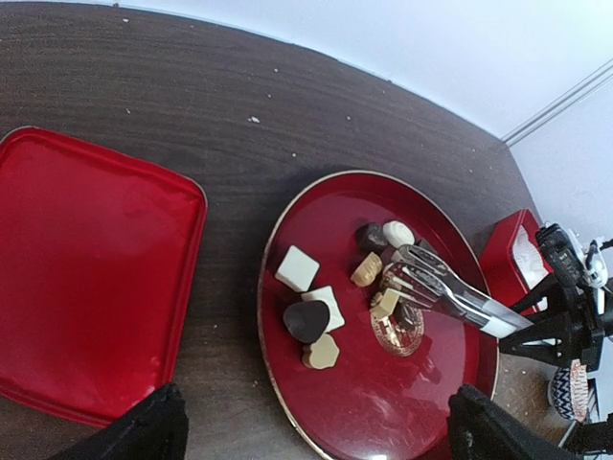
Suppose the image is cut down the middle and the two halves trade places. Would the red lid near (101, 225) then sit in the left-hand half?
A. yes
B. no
B.

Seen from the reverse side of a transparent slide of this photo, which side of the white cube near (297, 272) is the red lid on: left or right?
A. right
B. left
A.

